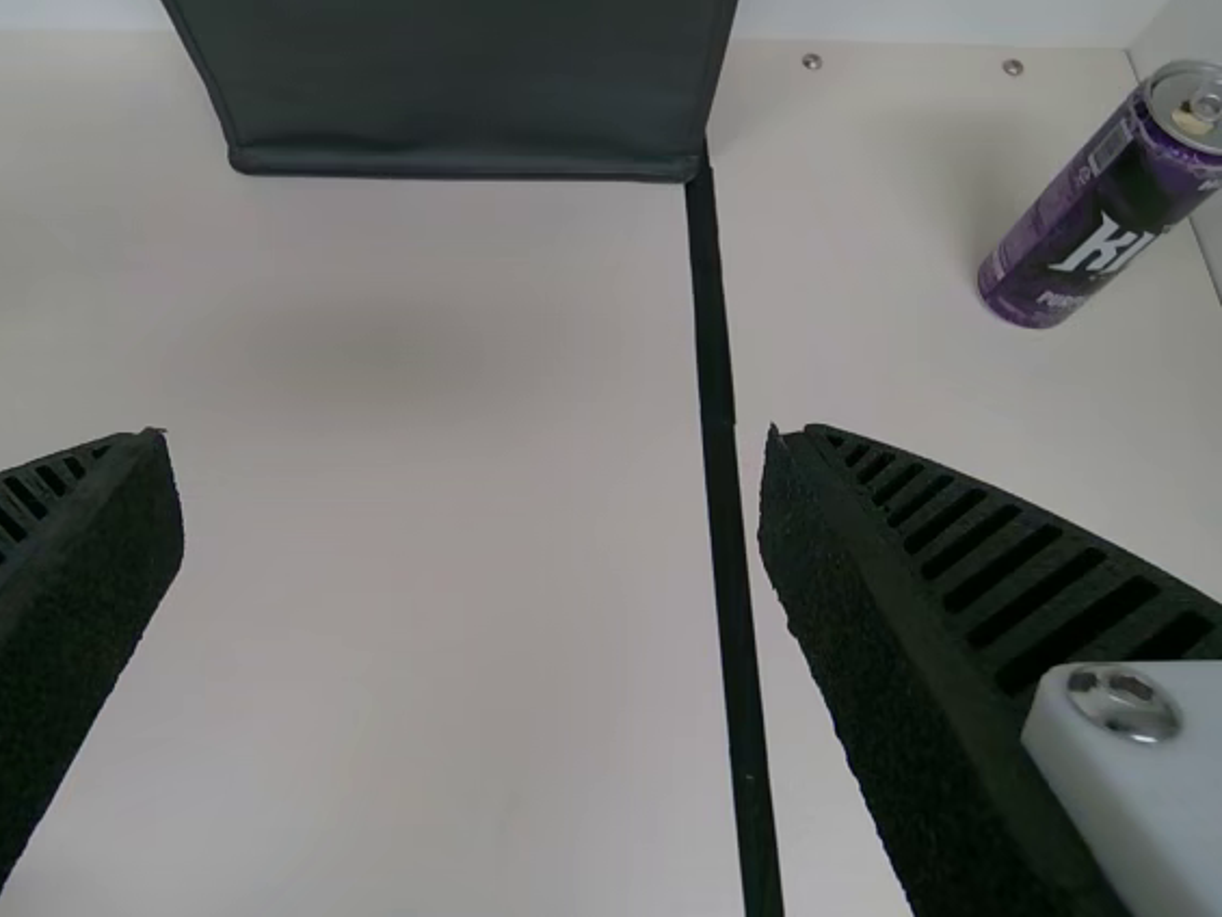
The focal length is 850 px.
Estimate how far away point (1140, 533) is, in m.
0.448
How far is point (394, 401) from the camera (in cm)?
47.4
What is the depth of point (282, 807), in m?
0.387
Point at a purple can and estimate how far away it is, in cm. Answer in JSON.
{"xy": [1147, 169], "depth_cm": 37.8}
